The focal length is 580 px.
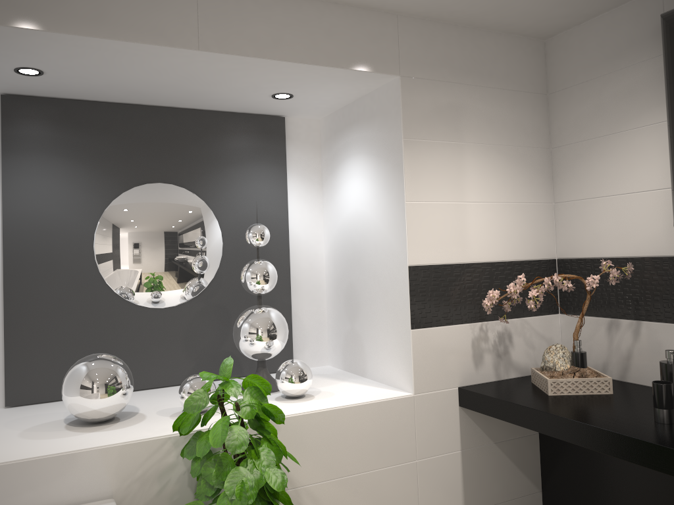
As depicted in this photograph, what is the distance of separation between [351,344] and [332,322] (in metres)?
0.24

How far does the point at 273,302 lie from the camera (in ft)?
10.3

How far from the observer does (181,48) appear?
216 cm

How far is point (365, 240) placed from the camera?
2883 millimetres

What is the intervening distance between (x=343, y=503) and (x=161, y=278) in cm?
133

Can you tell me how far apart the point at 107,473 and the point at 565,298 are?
219 cm

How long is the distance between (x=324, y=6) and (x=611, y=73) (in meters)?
1.33

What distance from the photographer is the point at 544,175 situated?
294cm

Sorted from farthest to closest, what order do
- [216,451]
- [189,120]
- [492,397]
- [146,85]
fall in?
1. [189,120]
2. [146,85]
3. [492,397]
4. [216,451]

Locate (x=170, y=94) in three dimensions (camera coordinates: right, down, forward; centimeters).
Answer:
(-78, -65, 273)

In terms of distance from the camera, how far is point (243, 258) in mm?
3065

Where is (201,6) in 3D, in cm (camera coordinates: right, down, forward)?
(-51, -85, 220)

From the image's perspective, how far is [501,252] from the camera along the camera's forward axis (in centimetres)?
279

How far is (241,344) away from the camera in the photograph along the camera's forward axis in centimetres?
267

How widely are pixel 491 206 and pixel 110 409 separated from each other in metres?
1.87

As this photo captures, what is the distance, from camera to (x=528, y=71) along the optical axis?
294 cm

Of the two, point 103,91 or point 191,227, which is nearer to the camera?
point 103,91

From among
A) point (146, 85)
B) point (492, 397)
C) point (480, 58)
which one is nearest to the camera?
point (492, 397)

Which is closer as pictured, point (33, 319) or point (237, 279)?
point (33, 319)

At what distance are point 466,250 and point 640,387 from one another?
932 millimetres

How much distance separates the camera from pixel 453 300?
265 centimetres

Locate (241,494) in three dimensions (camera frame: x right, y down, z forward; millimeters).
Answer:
(-287, 787, 1760)

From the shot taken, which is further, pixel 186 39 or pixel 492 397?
pixel 492 397
